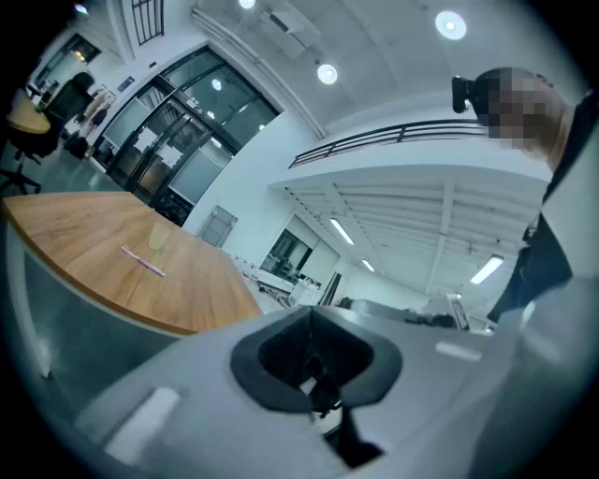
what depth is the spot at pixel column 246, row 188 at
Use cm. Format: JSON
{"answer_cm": 317}

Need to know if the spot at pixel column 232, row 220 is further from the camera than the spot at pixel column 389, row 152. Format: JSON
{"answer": true}

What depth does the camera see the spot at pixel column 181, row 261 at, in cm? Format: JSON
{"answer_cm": 50}

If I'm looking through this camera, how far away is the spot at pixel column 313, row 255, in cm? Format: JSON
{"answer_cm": 543}

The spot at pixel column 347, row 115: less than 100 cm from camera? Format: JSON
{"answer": false}

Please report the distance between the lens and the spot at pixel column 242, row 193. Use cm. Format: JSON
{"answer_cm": 314}

